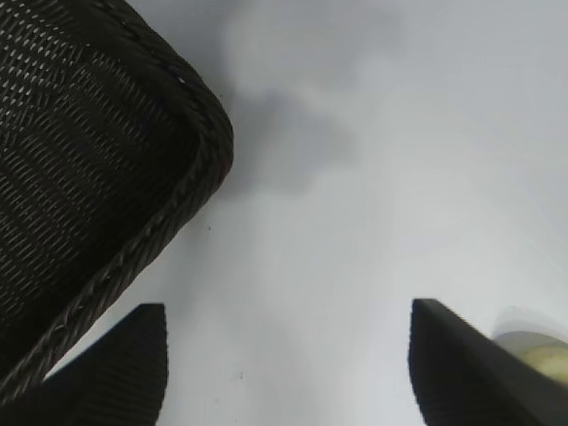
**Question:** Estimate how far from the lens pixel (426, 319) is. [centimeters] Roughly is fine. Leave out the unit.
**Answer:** 11

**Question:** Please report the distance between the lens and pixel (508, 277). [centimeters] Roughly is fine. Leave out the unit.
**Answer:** 29

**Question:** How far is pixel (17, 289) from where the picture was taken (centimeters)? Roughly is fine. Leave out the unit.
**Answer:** 34

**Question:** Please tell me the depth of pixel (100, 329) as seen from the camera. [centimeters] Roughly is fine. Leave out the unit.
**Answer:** 33

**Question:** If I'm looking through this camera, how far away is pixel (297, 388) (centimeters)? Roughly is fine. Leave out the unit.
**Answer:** 31

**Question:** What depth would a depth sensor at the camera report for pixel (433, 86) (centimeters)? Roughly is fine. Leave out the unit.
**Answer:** 31

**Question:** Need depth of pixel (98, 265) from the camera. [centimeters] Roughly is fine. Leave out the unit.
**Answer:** 33

